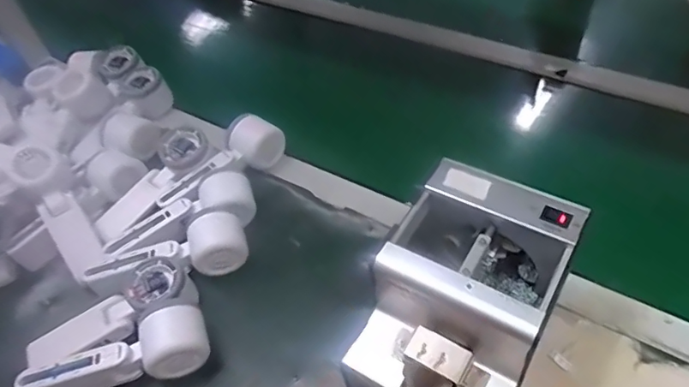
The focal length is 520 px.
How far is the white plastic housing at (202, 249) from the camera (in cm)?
55.3
